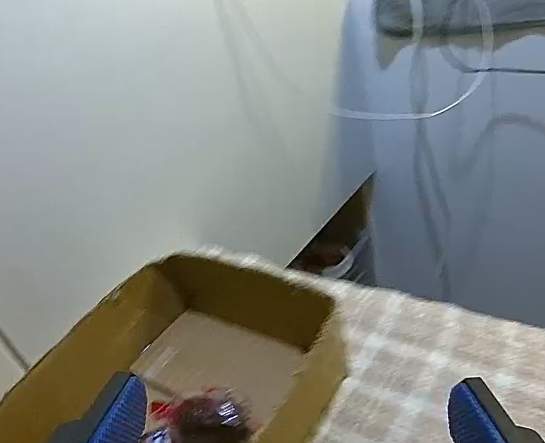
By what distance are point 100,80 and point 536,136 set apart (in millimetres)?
575

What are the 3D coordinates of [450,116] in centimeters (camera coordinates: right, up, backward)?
(27.4, 16.8, -64.5)

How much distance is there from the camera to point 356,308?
1.122 feet

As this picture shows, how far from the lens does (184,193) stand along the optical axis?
45.6 cm

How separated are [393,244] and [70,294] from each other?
646 millimetres

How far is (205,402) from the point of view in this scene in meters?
0.242

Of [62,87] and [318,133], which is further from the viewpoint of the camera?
[318,133]

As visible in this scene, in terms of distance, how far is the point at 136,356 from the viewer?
0.340m

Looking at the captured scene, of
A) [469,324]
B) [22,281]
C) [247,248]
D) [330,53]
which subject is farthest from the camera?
[330,53]

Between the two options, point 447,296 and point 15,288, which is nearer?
point 15,288

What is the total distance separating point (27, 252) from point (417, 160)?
2.004ft

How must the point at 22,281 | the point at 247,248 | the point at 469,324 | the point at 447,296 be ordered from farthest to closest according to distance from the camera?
1. the point at 447,296
2. the point at 247,248
3. the point at 22,281
4. the point at 469,324

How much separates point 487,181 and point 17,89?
654 millimetres

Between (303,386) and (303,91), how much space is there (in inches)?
17.44

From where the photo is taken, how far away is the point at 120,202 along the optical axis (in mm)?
395

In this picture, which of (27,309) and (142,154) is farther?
(142,154)

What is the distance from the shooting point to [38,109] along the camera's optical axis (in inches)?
12.39

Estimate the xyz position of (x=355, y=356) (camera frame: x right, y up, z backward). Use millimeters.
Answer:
(59, -95, -303)

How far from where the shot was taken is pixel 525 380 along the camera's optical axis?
0.807ft

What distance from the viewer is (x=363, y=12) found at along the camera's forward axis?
629mm

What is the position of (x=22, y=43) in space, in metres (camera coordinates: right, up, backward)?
(-0.194, 0.142, -0.290)

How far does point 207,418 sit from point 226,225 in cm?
30.1

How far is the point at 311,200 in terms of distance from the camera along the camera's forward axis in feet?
2.118
